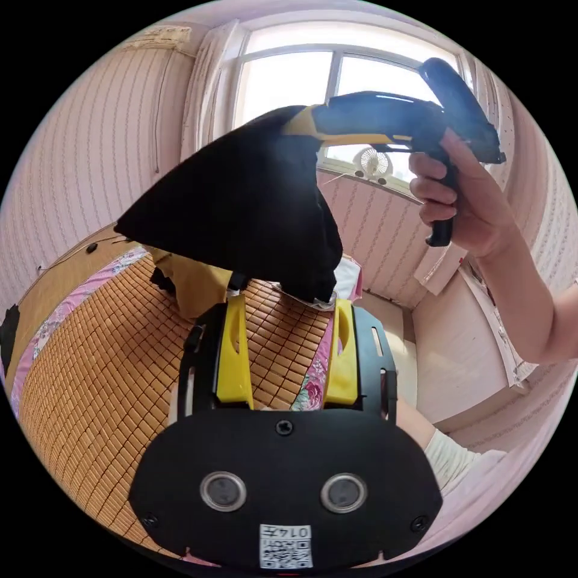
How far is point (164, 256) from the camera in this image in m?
0.322
